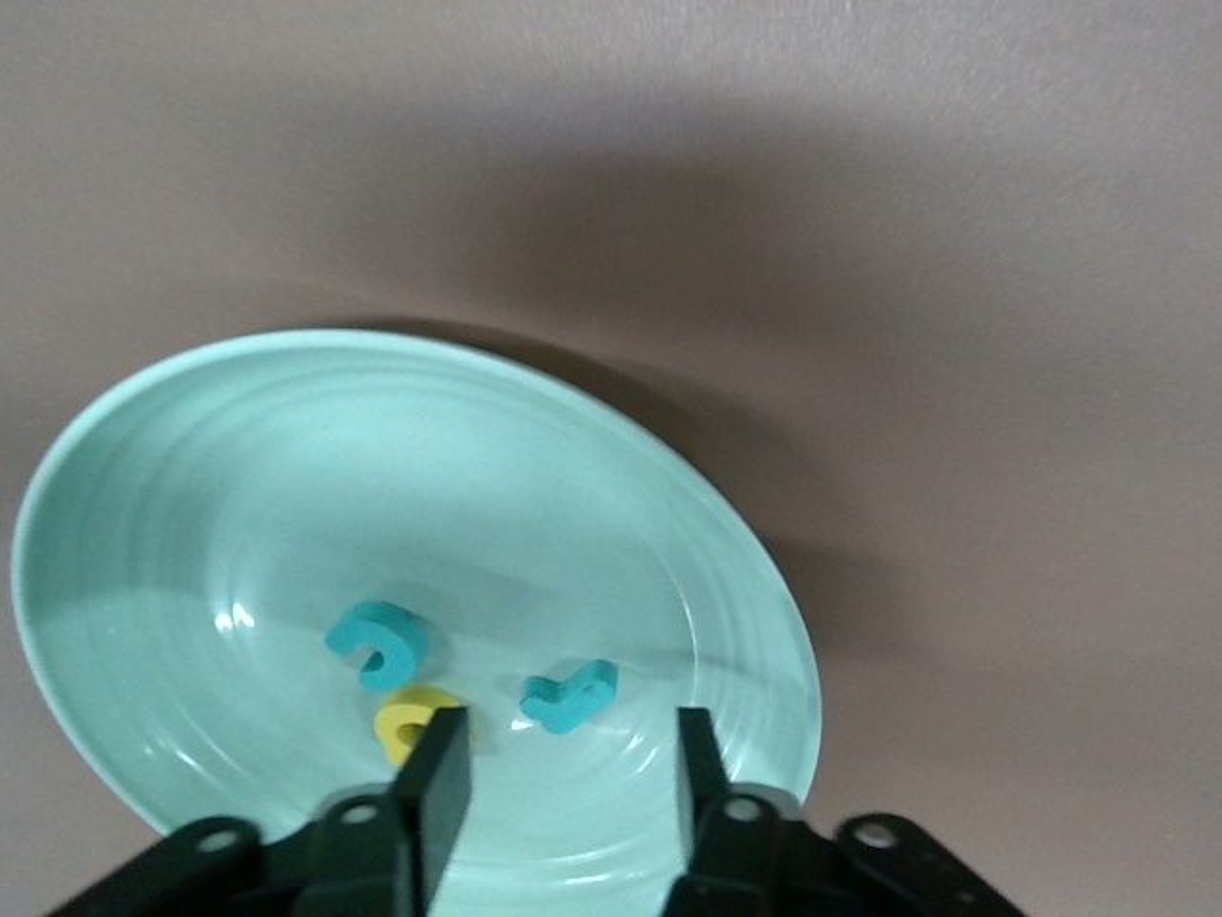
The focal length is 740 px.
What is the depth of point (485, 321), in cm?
15.7
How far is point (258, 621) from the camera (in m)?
0.198
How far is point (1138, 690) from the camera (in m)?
0.185
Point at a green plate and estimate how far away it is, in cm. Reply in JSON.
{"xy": [287, 478], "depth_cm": 17.5}
